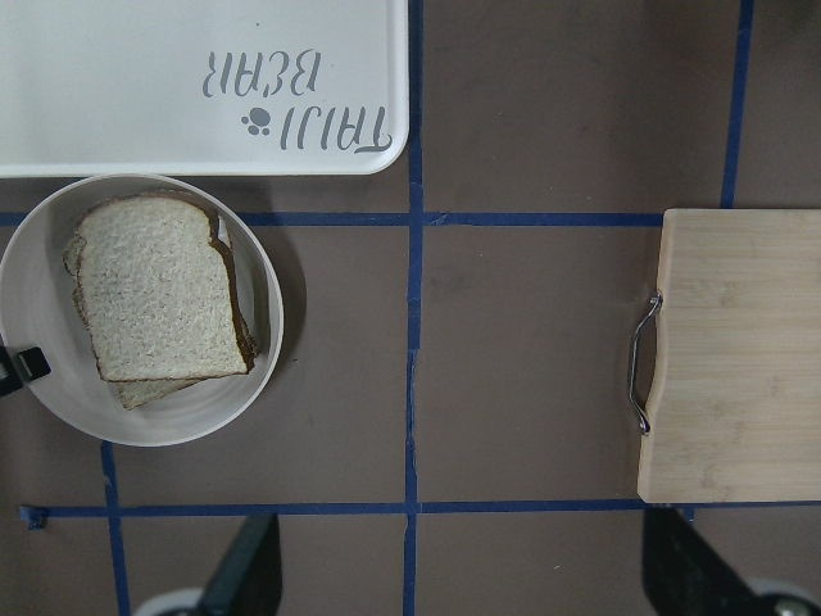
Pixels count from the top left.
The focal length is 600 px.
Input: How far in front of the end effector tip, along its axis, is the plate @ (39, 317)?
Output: I'd say 29.0 cm.
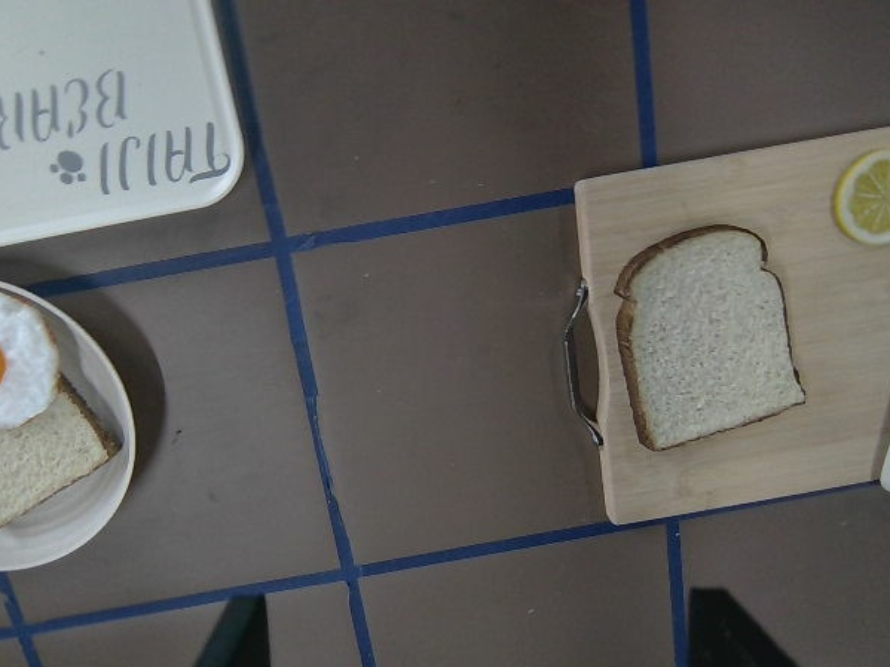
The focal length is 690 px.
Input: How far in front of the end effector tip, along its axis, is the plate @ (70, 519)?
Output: I'd say 30.1 cm.
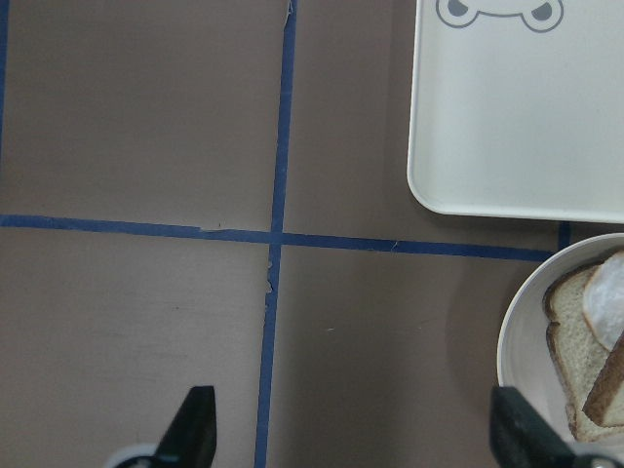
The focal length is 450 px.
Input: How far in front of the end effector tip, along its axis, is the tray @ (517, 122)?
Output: I'd say 22.9 cm.
